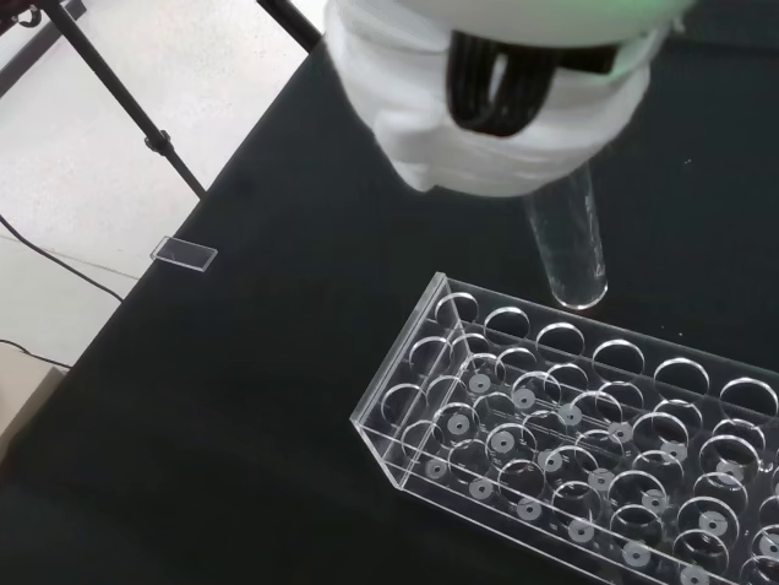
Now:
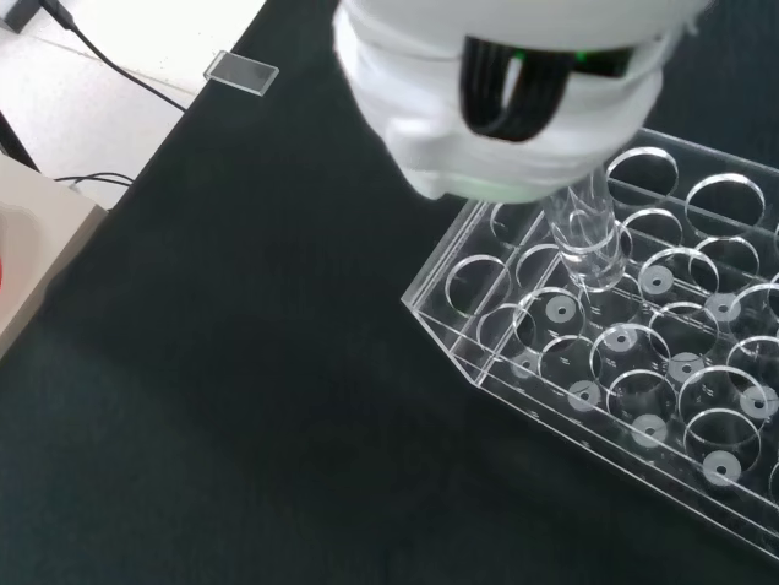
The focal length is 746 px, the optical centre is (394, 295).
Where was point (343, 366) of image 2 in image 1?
[291, 484]
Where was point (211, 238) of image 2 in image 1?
[166, 389]
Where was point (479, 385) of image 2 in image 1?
[402, 487]
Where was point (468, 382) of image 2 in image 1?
[393, 486]
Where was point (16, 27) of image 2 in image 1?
out of view
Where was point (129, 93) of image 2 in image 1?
[12, 264]
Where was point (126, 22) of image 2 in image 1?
[11, 197]
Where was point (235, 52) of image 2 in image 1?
[178, 237]
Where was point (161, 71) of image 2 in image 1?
[47, 243]
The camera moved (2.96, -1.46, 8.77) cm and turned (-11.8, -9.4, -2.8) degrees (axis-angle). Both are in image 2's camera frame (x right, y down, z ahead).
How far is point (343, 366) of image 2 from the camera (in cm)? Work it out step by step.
Match in image 1: (291, 484)
Lens distortion: small
Without the rotation = (291, 484) rotated by (11.8, 9.4, 2.8) degrees = (411, 323)
Disparity in x = 411 - 343 = 68 px
Pixels from centre = 411 - 394 = 17 px
Depth = (focal length * move right - pixels from centre * move ahead) / disparity = (746 * 2.96 - 17 * 8.77) / 68 = (2208.16 - 149.09) / 68 = 2059.07 / 68 = 30.3 cm
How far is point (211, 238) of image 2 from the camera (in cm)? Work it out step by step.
Match in image 1: (166, 389)
Lens distortion: small
Without the rotation = (166, 389) rotated by (11.8, 9.4, 2.8) degrees = (295, 226)
Disparity in x = 295 - 211 = 84 px
Pixels from centre = 295 - 394 = -99 px
Depth = (focal length * move right - pixels from centre * move ahead) / disparity = (746 * 2.96 - (-99) * 8.77) / 84 = (2208.16 - (-868.23)) / 84 = 3076.39 / 84 = 36.6 cm
